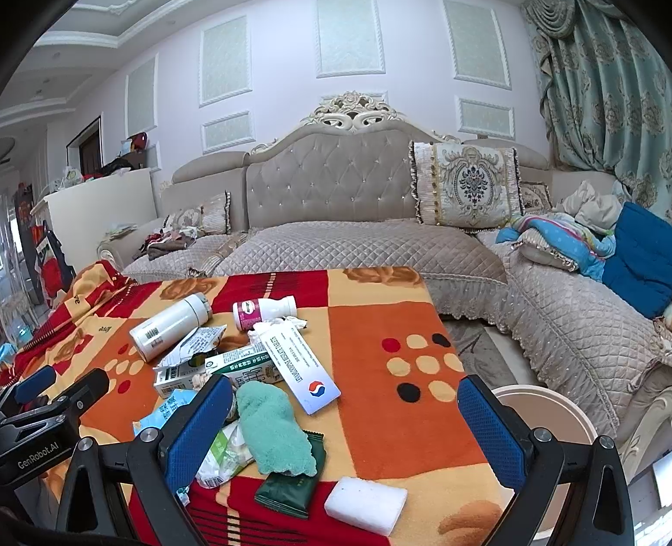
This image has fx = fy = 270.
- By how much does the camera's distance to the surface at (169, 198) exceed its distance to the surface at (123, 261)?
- 457 millimeters
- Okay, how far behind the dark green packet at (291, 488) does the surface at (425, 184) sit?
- 1225 millimeters
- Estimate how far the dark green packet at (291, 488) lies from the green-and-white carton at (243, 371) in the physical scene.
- 155 millimeters
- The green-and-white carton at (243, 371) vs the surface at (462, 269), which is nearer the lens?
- the green-and-white carton at (243, 371)
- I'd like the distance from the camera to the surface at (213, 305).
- 539 millimeters
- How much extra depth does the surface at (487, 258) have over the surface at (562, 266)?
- 330 millimeters
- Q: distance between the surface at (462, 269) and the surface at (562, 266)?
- 446 millimeters
